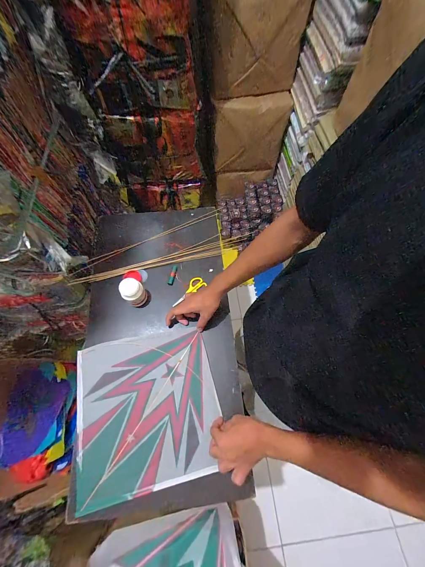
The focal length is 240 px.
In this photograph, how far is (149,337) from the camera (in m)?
0.631

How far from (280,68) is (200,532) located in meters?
1.732

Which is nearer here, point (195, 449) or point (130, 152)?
point (195, 449)

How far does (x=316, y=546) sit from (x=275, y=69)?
2.076 m

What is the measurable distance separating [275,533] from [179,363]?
106.5 cm

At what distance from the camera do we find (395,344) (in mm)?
359

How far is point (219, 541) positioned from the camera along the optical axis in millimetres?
682

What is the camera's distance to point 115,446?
53.8cm

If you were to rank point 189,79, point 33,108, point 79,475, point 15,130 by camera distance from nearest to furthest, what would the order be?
1. point 79,475
2. point 15,130
3. point 33,108
4. point 189,79

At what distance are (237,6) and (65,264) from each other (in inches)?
44.47

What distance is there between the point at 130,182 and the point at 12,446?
1.300 metres

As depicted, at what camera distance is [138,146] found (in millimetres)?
1109

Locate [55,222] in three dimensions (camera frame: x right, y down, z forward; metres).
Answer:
(-0.507, -0.197, 0.759)

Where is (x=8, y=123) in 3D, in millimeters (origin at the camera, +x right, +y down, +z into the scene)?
(-521, -407, 601)

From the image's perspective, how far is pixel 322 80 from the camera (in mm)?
903

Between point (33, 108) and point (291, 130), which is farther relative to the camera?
point (291, 130)

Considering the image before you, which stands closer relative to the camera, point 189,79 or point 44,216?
point 44,216

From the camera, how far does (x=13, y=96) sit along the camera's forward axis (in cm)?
62.5

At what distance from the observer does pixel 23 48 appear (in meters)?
0.684

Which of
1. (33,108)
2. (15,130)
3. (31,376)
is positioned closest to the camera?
(15,130)

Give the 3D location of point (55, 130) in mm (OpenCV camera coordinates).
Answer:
(-542, -527, 814)

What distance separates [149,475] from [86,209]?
0.906 m

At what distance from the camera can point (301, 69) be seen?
109.0cm
